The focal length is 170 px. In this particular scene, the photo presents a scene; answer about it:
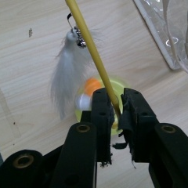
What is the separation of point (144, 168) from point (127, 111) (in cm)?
22.9

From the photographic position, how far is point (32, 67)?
28.7cm

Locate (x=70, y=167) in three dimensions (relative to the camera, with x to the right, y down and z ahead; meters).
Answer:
(-0.007, 0.023, 0.053)

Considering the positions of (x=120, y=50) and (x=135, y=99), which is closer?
(x=135, y=99)

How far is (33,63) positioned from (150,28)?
0.218 m

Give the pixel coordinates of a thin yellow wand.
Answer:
(92, 51)

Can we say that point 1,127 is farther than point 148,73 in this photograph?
No

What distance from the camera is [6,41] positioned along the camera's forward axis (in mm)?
289

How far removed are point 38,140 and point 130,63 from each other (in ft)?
0.668

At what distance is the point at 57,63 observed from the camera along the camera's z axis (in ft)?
0.956

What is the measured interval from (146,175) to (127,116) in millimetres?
236

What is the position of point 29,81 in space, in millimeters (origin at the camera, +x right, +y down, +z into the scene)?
(-106, -21, 284)

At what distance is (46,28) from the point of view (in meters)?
0.298

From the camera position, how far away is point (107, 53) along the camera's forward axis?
0.990 feet

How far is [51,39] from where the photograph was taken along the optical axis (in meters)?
0.296

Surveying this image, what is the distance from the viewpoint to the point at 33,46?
292 mm

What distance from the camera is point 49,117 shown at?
28.0 centimetres

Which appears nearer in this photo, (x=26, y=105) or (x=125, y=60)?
(x=26, y=105)
